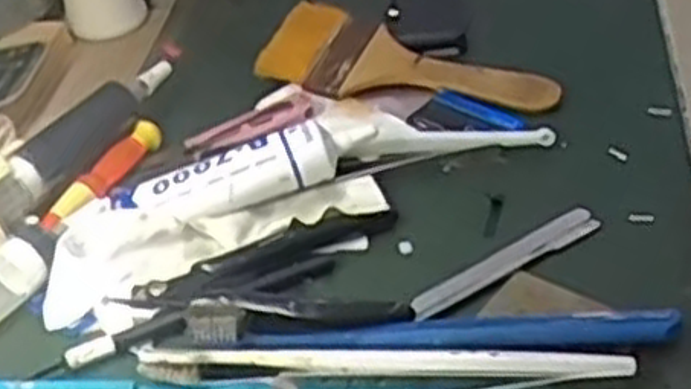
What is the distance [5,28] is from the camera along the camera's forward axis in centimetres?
63.0

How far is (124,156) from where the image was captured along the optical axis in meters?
0.515

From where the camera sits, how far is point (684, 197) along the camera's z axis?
0.455 metres

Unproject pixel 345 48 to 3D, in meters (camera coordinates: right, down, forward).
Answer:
(0.000, -0.082, 0.575)

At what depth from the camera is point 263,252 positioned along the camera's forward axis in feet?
1.471

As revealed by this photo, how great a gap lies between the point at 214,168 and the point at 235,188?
0.055 feet

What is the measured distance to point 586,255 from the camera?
435mm

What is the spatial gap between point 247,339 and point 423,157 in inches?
5.68

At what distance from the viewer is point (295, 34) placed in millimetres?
580

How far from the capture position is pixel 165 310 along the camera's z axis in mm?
420

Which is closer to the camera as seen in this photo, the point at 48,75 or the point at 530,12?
the point at 48,75

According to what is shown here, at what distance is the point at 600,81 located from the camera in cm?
66.3

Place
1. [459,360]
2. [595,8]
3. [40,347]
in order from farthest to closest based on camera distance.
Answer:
[595,8], [40,347], [459,360]

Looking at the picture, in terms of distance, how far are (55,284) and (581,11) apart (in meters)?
0.370

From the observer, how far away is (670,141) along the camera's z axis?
50.2 cm

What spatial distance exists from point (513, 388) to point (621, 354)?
0.139ft

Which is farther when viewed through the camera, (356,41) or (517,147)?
(356,41)

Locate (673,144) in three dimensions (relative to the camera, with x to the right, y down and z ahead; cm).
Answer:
(16.0, -2.5, 49.7)

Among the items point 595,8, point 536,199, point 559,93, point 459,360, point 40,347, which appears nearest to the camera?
point 459,360

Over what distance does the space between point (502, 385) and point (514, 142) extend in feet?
0.520

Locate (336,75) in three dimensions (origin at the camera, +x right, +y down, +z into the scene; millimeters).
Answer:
(-5, -65, 558)

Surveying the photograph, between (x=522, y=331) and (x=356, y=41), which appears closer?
(x=522, y=331)

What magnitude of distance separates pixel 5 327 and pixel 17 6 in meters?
0.260
